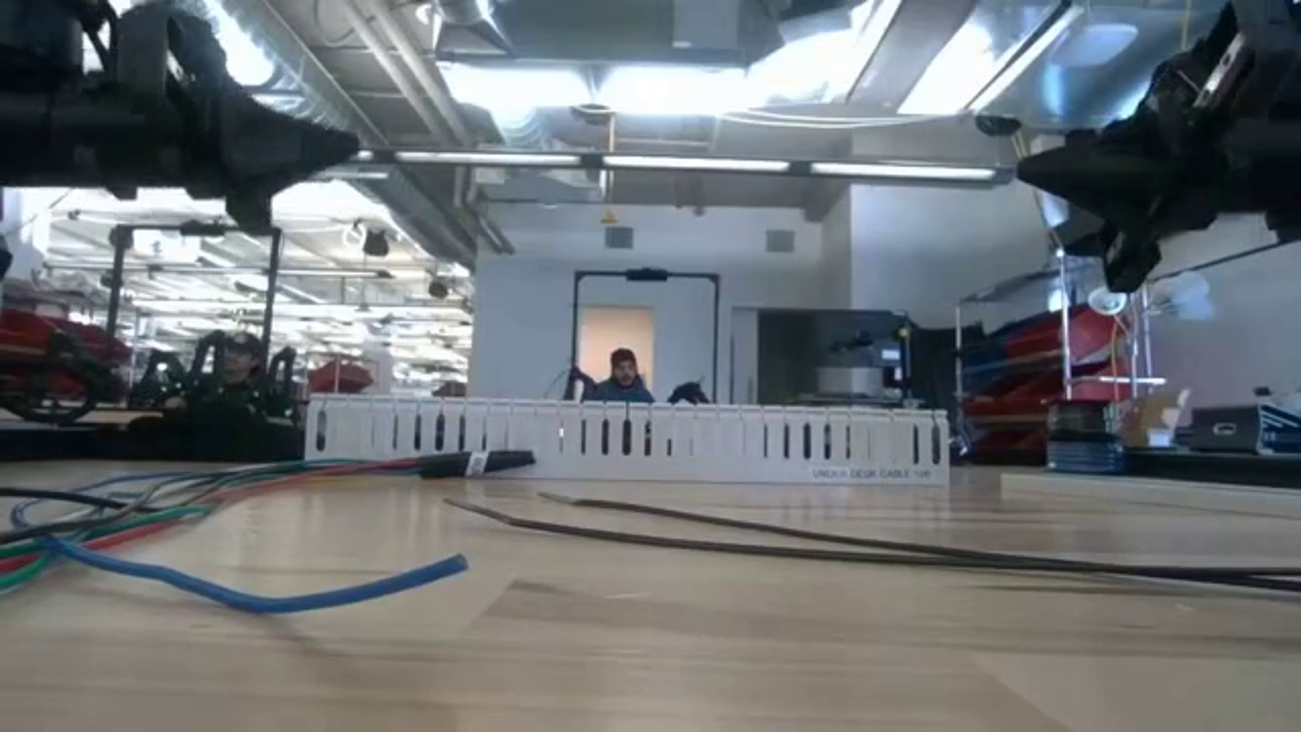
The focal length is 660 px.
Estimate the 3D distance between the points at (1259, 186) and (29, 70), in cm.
70.3
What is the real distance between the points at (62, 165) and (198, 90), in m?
0.09
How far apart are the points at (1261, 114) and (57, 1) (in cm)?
66.1
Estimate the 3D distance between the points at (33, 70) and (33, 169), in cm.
6.1
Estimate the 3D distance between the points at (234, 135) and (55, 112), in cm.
8.9
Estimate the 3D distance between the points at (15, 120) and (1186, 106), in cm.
65.0
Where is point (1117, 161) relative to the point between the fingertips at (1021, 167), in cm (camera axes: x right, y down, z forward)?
3.6, 0.6, -3.3
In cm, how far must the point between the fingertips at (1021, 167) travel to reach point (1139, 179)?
6.2
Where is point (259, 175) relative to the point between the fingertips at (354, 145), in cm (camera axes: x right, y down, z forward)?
-5.7, 2.3, -1.1
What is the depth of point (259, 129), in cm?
41.2
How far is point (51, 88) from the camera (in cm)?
38.1
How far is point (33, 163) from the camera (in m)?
0.38
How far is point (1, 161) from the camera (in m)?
0.38
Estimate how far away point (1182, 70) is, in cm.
40.5
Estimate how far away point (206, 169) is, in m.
0.43
